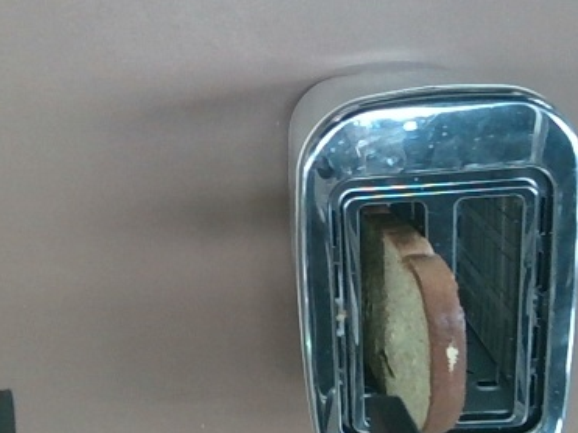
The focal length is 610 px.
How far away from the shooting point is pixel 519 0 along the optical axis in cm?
47.8

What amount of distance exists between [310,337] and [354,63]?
23.7cm

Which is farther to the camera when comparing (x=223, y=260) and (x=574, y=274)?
(x=223, y=260)

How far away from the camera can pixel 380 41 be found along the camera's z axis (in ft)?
1.58

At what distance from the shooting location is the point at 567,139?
1.063ft

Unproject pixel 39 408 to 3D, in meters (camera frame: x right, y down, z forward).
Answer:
(-0.242, 0.187, 0.574)

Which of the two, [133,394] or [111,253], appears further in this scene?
[133,394]

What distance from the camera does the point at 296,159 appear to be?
1.161 feet

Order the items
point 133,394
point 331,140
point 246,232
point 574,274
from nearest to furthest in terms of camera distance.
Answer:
point 331,140, point 574,274, point 246,232, point 133,394

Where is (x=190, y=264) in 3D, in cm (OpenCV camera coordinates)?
(-8.8, 4.2, 53.4)

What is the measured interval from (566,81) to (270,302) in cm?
30.8

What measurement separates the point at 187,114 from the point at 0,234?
203mm

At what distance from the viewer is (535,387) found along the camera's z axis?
37.9 centimetres

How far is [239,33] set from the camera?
477mm

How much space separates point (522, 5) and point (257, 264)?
0.30 metres

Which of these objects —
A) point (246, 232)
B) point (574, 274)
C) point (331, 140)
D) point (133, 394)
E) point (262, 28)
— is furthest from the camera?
point (133, 394)

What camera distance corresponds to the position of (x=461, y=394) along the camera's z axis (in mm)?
312

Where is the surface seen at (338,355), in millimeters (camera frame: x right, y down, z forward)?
(28, 81, 358)

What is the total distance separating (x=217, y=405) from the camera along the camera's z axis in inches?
22.71

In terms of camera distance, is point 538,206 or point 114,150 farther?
point 114,150

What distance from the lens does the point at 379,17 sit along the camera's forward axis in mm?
478

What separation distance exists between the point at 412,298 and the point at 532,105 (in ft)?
0.39

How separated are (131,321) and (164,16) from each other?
27.3 cm
